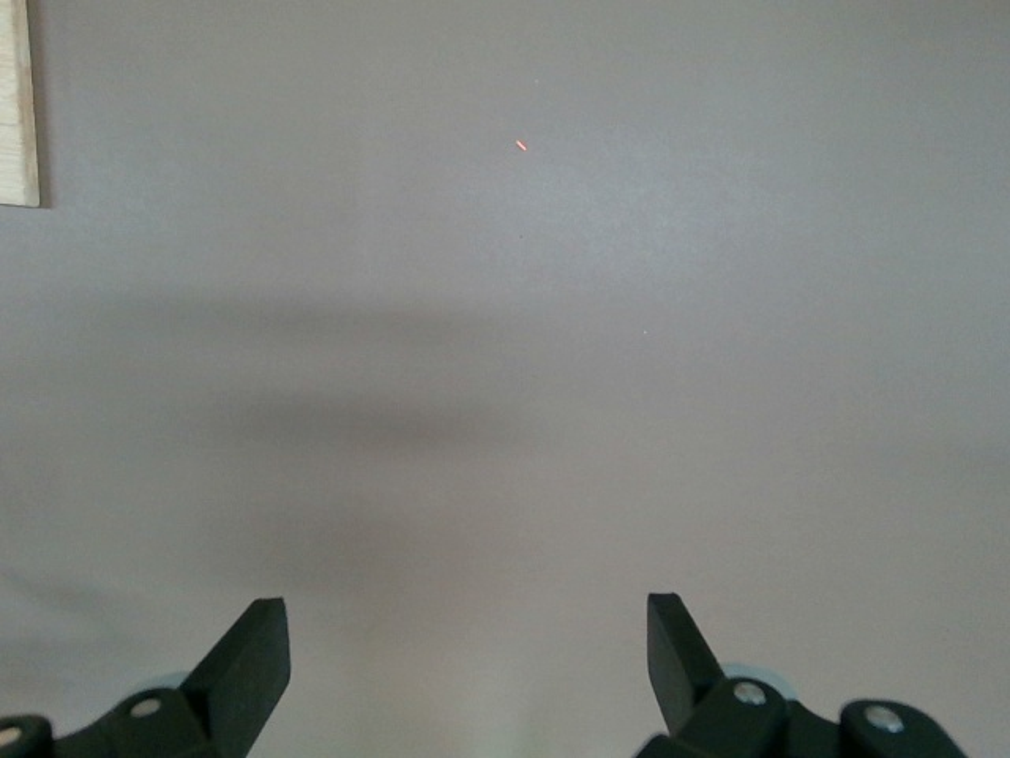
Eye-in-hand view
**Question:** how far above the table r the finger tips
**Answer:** 398 millimetres

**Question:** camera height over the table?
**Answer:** 546 millimetres

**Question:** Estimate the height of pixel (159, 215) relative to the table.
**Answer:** 0 millimetres

